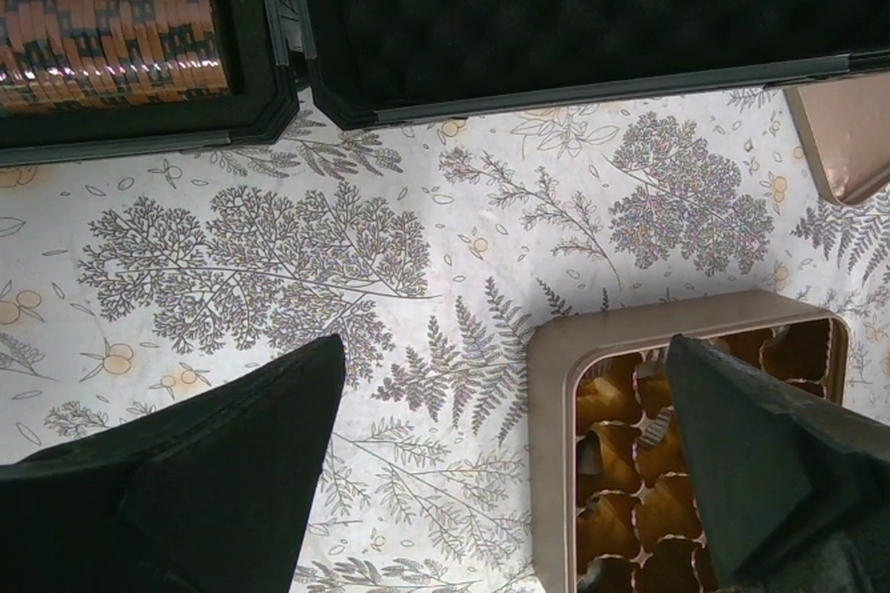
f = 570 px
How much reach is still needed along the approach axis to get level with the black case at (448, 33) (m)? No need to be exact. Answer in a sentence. In the pointing direction, the distance still to close between the jaws and the black case at (448, 33) is 0.13 m.
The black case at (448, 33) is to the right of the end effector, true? No.
